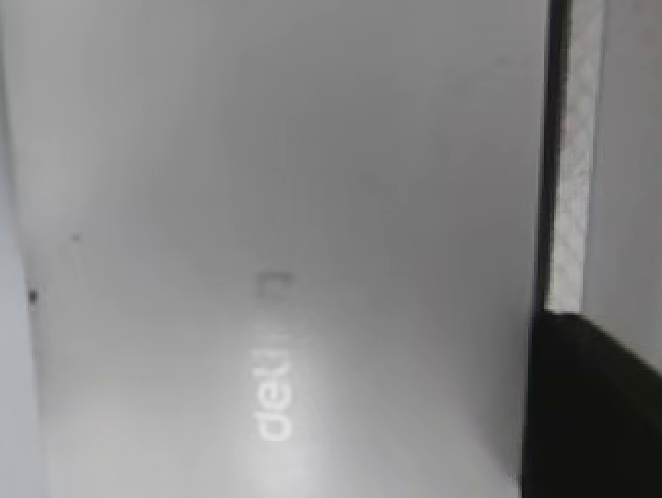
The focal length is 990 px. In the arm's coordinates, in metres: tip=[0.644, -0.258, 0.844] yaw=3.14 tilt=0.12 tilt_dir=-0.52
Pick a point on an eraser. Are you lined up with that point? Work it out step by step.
Eraser: at (279, 236)
Going straight down, the gripper lands at: (261, 270)
Error right in the image ≈ 0.004 m
Error up in the image ≈ 0.020 m
Image right, in the arm's axes = (cos(yaw), sin(yaw)) = (cos(3.14), sin(3.14)) = (-1.000, 0.002)
Image up, in the arm's axes = (-sin(yaw), cos(yaw)) = (-0.002, -1.000)
Move = error right × image right + error up × image up = 0.004 × (-1.000, 0.002) + 0.020 × (-0.002, -1.000) = (-0.004, -0.020) m
New position = tip + move = (0.644, -0.258) + (-0.004, -0.020) = (0.640, -0.278) m
Distance to move = √((-0.004)² + (-0.020)²) = 0.02040 m
Lined up (within 0.02 m)? 0.02040 ≥ 0.02, so no
